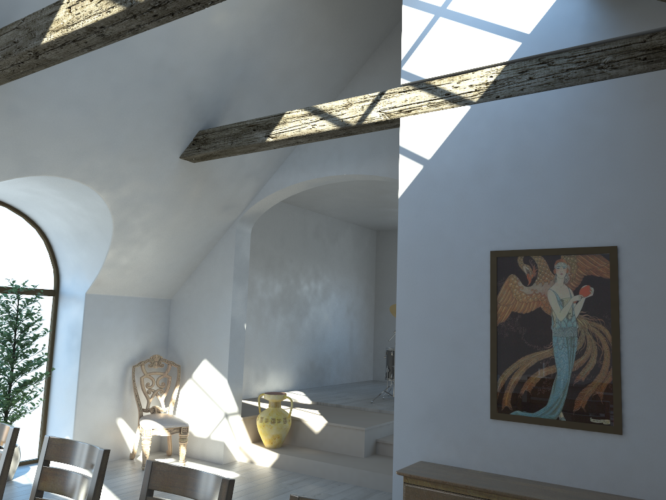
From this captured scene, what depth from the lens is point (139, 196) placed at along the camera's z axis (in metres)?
5.58

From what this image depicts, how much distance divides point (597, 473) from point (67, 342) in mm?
5297

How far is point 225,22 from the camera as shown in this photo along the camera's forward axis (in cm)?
469

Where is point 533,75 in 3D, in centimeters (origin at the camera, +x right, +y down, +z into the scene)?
(129, -112, 371)

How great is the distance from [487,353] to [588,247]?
885 millimetres

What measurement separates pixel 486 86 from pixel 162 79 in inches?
103

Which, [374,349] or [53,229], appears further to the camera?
[374,349]

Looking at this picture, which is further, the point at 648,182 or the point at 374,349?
the point at 374,349

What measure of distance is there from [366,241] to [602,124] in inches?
312

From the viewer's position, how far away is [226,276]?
668 cm

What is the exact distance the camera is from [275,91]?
5.56 meters

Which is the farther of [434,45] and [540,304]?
[434,45]

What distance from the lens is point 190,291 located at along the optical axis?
22.9ft

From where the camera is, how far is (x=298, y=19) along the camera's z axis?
16.7ft

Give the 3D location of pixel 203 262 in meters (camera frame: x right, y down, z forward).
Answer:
(-1.56, 0.14, 6.92)

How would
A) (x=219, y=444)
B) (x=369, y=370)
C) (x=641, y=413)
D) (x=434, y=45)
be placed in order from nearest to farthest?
(x=641, y=413) < (x=434, y=45) < (x=219, y=444) < (x=369, y=370)

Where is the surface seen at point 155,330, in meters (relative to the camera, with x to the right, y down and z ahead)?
(-2.14, 0.96, 6.92)

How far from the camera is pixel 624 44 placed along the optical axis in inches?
135

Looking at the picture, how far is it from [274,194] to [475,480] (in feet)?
13.1

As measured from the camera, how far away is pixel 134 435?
662cm

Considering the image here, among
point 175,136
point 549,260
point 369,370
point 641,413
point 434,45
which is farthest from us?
point 369,370

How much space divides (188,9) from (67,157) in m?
2.50

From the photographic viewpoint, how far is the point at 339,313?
10.3m
